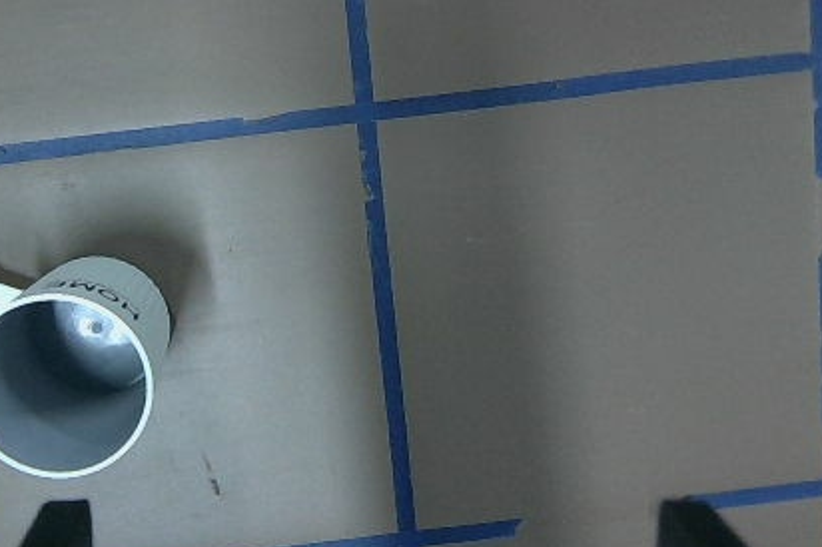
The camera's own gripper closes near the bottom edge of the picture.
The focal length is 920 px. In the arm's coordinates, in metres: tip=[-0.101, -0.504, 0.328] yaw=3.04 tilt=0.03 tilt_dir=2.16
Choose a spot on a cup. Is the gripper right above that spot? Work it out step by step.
Cup: pixel (54, 358)
Spot straight below the gripper: (309, 220)
Error right in the picture ≈ -0.136 m
Error up in the picture ≈ -0.072 m
Picture right, in the arm's axes = (cos(yaw), sin(yaw)) = (cos(3.04), sin(3.04)) = (-0.995, 0.101)
Picture up, in the arm's axes = (-sin(yaw), cos(yaw)) = (-0.101, -0.995)
Move = error right * picture right + error up * picture up = -0.136 * (-0.995, 0.101) + (-0.072) * (-0.101, -0.995) = (0.143, 0.058) m
New position = tip + move = (-0.101, -0.504) + (0.143, 0.058) = (0.042, -0.446) m
Length of the move = sqrt(0.143^2 + 0.058^2) = 0.154 m
Lined up (within 0.02 m)? 0.154 >= 0.02, so no
